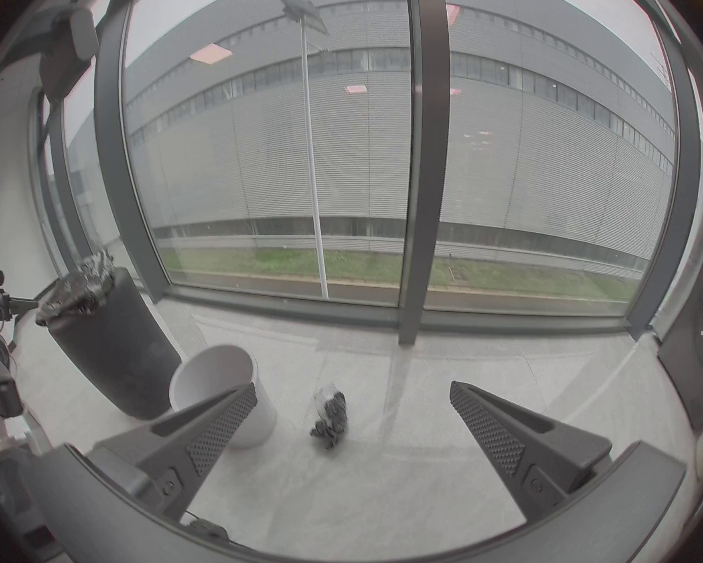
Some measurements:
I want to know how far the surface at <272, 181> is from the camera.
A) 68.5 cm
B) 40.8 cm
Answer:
A
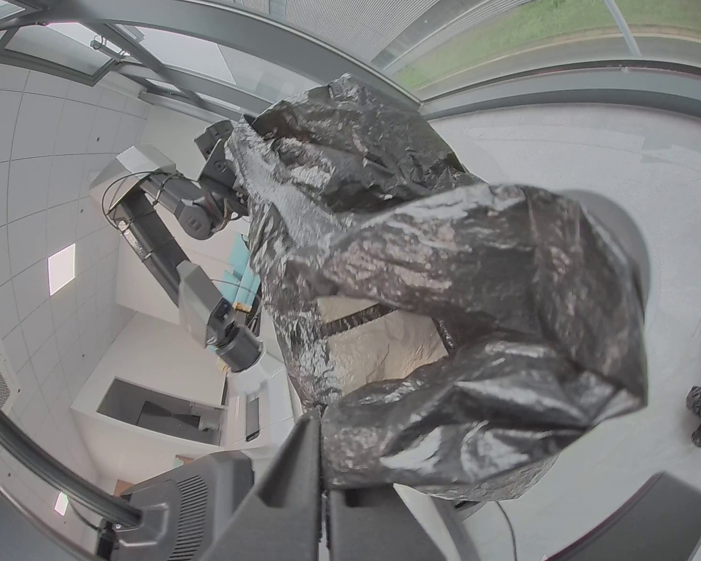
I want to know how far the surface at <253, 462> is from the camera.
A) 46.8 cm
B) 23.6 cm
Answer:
B
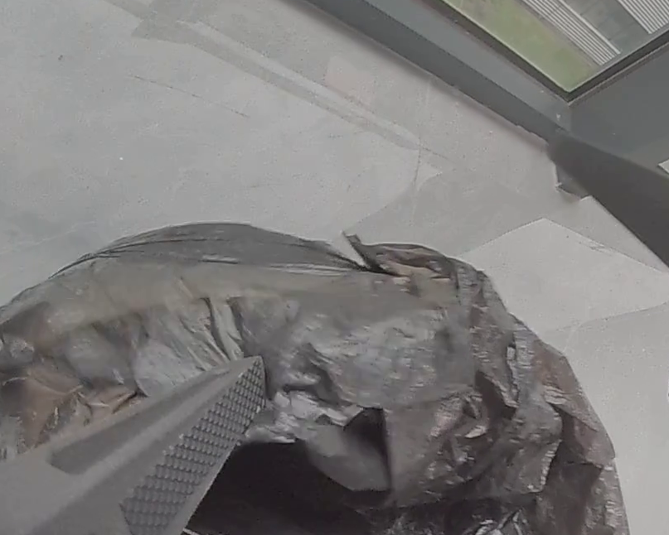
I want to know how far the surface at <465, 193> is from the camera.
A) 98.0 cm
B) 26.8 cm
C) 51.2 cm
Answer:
C
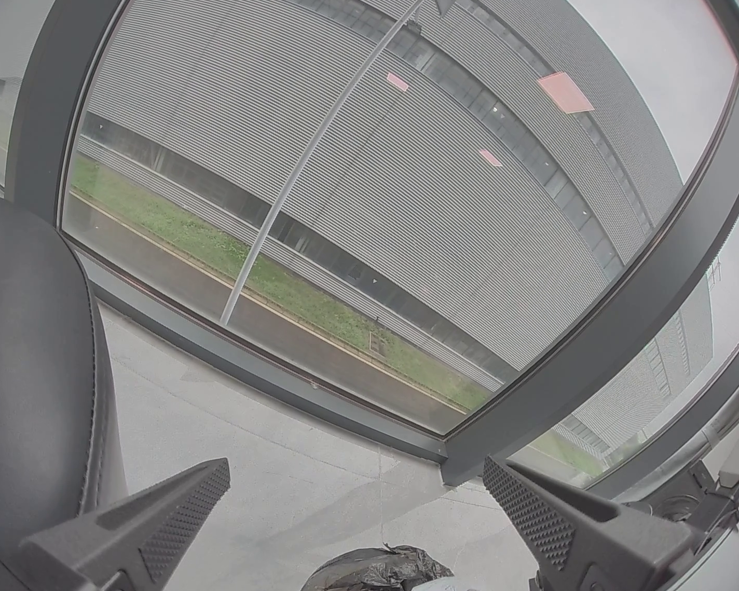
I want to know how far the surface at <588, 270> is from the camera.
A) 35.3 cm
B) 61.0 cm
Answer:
B
